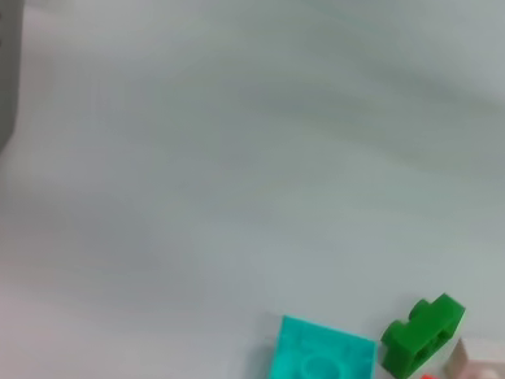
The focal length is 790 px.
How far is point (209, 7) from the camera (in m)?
0.42
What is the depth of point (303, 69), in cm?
38.9
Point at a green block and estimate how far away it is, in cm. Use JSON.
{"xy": [413, 342], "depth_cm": 25.6}
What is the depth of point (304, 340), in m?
0.25
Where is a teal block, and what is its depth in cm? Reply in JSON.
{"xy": [321, 378], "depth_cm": 24.4}
